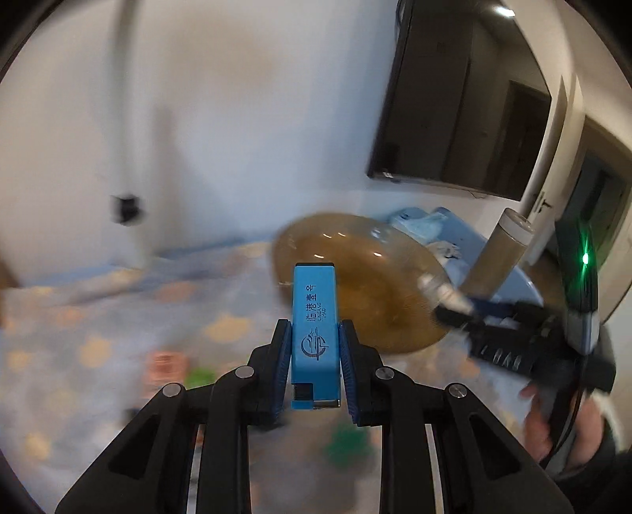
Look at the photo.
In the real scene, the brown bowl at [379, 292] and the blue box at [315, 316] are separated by 0.262 metres, point to point.
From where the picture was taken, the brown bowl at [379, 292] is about 0.363 metres away.
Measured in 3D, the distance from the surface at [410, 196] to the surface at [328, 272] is 0.517 metres.
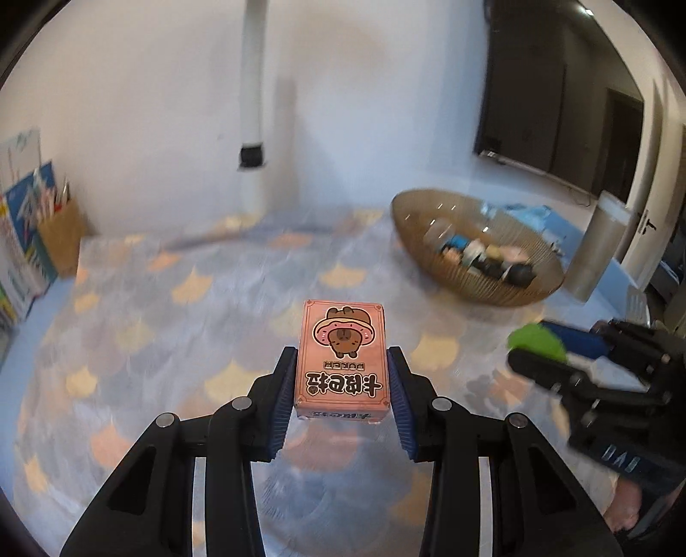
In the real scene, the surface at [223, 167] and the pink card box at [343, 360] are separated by 0.379 metres, point to point.
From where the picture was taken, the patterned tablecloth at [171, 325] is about 0.239 metres away.
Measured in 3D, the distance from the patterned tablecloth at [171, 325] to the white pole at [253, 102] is 0.276 metres.
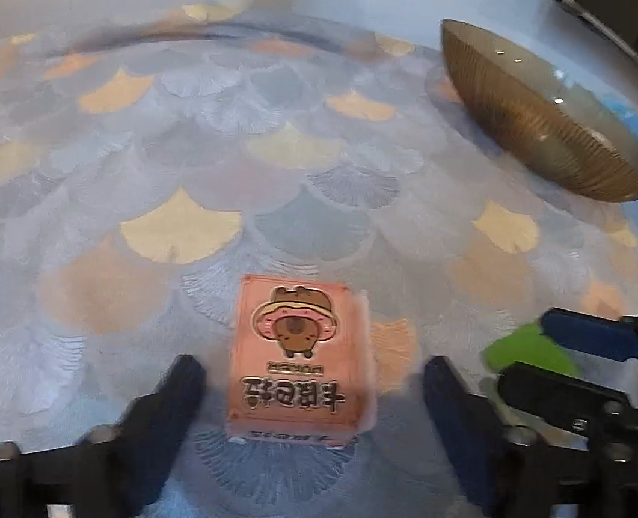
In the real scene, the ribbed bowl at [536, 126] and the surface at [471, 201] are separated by 0.074 metres, point to point.
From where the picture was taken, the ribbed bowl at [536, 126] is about 0.209 metres away.
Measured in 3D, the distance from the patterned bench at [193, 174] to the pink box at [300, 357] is 0.118 metres.
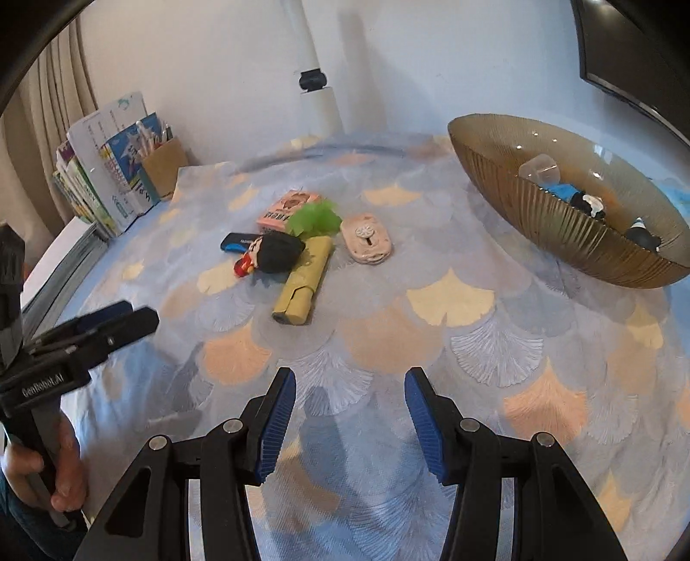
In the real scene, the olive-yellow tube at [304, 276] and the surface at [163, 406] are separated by 0.137 metres, point to point.
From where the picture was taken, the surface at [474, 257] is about 0.175 metres away.
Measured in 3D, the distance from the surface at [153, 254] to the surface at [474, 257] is 0.374 metres.
